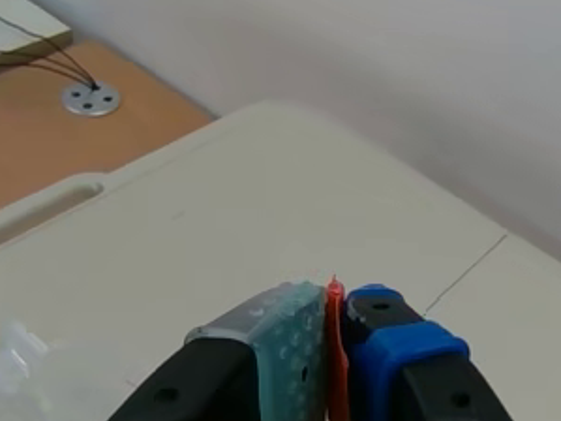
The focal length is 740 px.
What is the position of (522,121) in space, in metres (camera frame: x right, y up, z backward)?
(0.240, 0.090, -0.718)

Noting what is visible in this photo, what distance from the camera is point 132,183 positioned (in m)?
0.631

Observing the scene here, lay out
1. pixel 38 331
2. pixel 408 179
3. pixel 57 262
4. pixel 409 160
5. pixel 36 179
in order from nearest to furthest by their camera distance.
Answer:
pixel 38 331
pixel 57 262
pixel 408 179
pixel 409 160
pixel 36 179

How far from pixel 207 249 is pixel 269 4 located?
0.409 meters

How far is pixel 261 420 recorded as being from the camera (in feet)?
0.339

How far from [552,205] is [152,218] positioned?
404mm

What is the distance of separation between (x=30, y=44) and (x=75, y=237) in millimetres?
635

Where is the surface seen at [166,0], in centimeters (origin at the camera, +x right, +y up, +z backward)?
(-14.3, 26.8, -102.1)

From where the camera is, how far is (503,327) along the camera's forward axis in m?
0.543

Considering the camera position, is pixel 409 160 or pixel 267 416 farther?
pixel 409 160

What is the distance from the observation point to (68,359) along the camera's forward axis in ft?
1.351

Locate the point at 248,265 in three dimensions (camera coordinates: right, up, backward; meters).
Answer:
(-0.023, -0.043, -0.574)

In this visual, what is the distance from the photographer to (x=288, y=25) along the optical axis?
887 mm

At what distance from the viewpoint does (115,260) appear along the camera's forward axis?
0.570m

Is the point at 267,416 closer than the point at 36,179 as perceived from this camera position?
Yes

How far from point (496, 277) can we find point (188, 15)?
59.5cm

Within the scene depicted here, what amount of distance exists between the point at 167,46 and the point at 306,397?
0.994 meters

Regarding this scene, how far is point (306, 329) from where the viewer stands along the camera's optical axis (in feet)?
0.384

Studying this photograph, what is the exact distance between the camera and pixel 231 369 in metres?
0.096

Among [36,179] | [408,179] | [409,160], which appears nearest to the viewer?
[408,179]

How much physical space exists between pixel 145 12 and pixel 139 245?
0.565 metres

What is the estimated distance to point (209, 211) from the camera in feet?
2.018

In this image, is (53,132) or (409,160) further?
(53,132)
